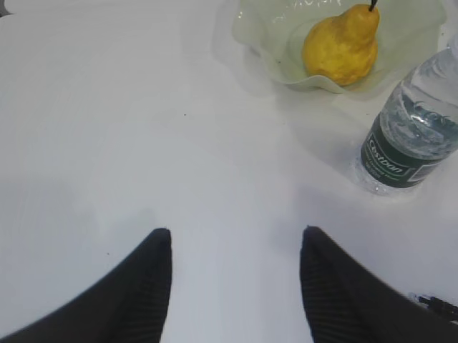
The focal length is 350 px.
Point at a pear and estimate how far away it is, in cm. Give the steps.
Location: (343, 44)
Edge pixels: (304, 42), (377, 46)
Size in pixels = √((377 - 304)² + (46 - 42)²) = 73 px
Real size ≈ 7.0 cm
Depth = focal length × real size / size in pixels = 350 × 7.0 / 73 = 33.6 cm
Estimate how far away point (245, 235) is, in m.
0.320
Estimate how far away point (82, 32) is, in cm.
45.2
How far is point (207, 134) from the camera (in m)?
0.371
